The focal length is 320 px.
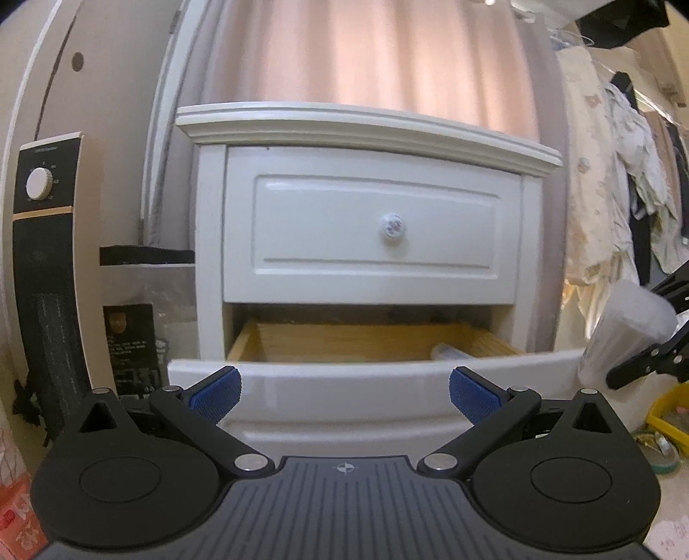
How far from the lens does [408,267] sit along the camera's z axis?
39.9cm

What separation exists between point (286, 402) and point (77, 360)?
29.8 cm

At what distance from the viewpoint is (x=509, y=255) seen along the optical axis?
41.6 cm

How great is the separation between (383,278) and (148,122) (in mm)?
890

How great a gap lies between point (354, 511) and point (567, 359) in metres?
0.27

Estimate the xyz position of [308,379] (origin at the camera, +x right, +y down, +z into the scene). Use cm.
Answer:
(-2.4, 5.7, 20.3)

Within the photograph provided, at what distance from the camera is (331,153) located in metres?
0.36

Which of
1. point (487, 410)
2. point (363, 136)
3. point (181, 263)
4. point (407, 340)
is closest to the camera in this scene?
point (487, 410)

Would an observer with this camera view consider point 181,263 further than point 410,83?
No

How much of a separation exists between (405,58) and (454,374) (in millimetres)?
1017

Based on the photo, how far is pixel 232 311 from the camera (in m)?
0.41

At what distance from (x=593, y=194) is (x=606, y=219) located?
0.305 feet

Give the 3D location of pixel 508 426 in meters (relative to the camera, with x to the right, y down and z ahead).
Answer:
(0.043, 0.035, 0.072)

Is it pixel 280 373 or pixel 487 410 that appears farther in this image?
pixel 280 373

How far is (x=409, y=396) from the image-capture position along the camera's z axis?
0.705 ft

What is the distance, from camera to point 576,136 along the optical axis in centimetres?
80.3

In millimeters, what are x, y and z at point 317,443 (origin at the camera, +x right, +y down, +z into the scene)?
(-20, 109, 212)

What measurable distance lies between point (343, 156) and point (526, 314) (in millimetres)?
347

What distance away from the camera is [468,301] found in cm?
41.7

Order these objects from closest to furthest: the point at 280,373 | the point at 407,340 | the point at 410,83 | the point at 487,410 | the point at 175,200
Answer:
the point at 487,410
the point at 280,373
the point at 407,340
the point at 175,200
the point at 410,83

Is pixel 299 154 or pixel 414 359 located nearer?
pixel 299 154

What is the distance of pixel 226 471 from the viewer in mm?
58

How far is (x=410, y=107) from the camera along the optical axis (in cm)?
82.8
